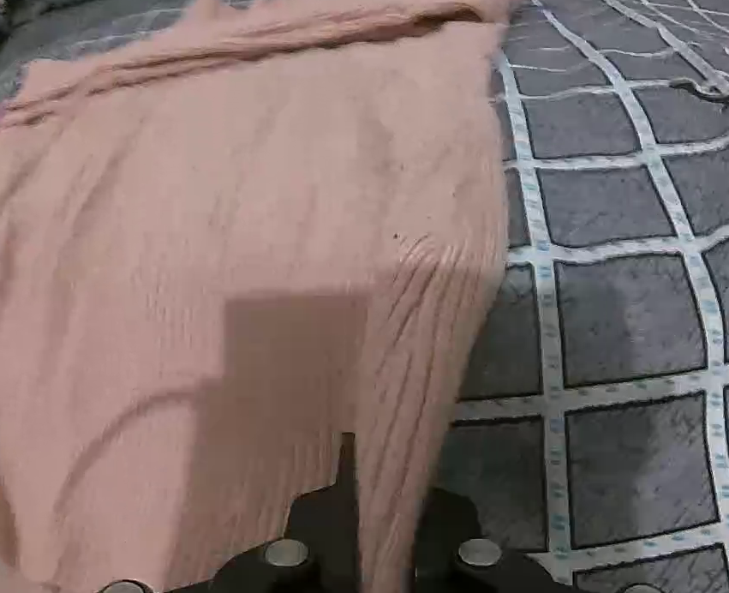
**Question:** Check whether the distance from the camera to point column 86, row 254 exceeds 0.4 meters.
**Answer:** no

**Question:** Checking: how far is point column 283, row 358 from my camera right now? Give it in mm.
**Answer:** 131 millimeters, roughly.

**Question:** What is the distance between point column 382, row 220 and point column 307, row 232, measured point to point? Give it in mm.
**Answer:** ~23 millimeters

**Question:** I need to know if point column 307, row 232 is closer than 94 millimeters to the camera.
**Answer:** no

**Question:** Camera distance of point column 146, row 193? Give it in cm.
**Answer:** Maybe 18.9 centimeters.

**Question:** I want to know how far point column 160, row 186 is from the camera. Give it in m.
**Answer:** Looks like 0.190 meters.

